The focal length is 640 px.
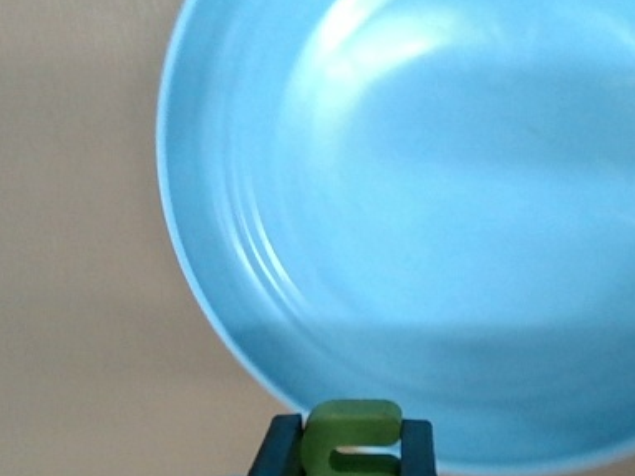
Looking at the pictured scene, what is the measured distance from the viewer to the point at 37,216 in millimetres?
245

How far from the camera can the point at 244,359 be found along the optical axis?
0.211 metres

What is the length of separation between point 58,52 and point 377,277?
0.131m

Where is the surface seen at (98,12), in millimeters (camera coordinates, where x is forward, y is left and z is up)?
(219, 71, 74)

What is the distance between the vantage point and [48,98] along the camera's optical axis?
0.759ft

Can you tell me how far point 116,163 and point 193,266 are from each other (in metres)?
0.052

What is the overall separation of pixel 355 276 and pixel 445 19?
0.290 feet

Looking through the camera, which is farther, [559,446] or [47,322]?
[47,322]

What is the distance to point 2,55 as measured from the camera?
0.756 feet

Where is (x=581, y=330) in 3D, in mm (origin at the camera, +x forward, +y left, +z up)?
(206, -88, -31)

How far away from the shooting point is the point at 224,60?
20.1 centimetres

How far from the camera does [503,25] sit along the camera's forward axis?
0.189 m

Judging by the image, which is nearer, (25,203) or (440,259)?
(440,259)

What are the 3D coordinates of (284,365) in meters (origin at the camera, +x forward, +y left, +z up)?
(0.220, 0.011, -0.043)

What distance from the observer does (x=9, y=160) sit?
24.1cm

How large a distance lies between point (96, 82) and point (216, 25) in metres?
0.055

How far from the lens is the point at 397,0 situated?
0.194m

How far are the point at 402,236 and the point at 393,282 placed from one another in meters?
0.017

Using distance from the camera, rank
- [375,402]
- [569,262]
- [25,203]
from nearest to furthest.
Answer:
[375,402] → [569,262] → [25,203]

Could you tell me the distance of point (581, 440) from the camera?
0.202 m

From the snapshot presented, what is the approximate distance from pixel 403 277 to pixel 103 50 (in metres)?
0.126

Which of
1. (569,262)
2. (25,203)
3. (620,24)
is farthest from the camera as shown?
(25,203)
